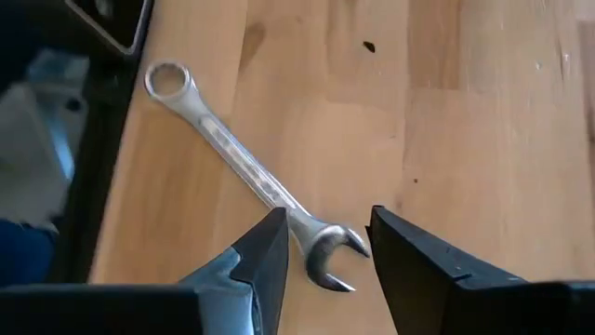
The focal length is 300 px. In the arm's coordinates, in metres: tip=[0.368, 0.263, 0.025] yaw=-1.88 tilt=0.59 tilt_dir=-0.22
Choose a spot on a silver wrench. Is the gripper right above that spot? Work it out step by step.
Silver wrench: pixel (244, 175)
Where the gripper would land: (329, 224)
Offset right in the picture ≈ -0.041 m
Offset up in the picture ≈ 0.022 m
Picture right, in the arm's axes = (cos(yaw), sin(yaw)) = (cos(-1.88), sin(-1.88)) = (-0.304, -0.953)
Picture up, in the arm's axes = (-sin(yaw), cos(yaw)) = (0.953, -0.304)
Move = offset right × picture right + offset up × picture up = -0.041 × (-0.304, -0.953) + 0.022 × (0.953, -0.304) = (0.033, 0.032) m
Target = tip + move = (0.368, 0.263) + (0.033, 0.032) = (0.401, 0.295) m
Distance to move = √(0.033² + 0.032²) = 0.046 m
Lined up (within 0.02 m)? 0.046 ≥ 0.02, so no
